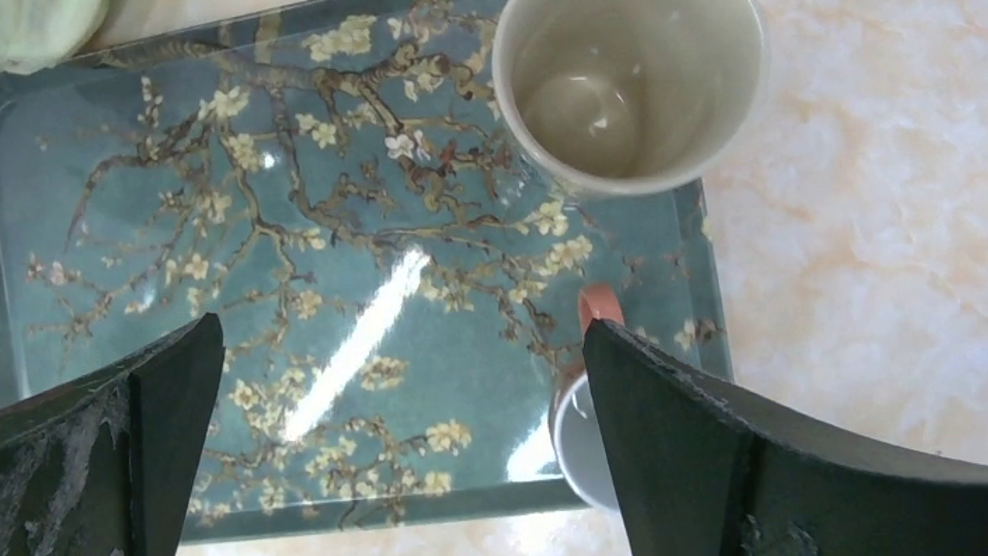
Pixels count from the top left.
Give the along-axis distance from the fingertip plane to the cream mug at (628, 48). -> 7.0 inches or so.
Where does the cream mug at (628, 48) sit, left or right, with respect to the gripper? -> I'd say right.
